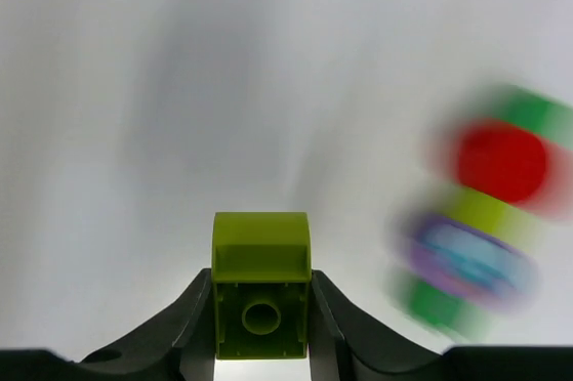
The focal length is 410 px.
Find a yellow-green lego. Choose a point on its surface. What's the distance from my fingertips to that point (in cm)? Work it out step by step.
Where the fingertips would meet: pixel (262, 279), depth ≈ 14.9 cm
Yellow-green lego: pixel (260, 249), depth ≈ 13.1 cm
Forward = object depth − fingertip depth = 13.1 − 14.9 = -1.8 cm
Right of the fingertips ≈ 0.0 cm
Down from the fingertips ≈ -1.2 cm
Straight-line distance = √(forward² + right² + down²) = √((-1.8)² + 0.0² + (-1.2)²) = 2.2 cm
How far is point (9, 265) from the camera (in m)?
0.219
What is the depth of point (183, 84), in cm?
20.9
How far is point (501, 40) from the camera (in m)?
0.221
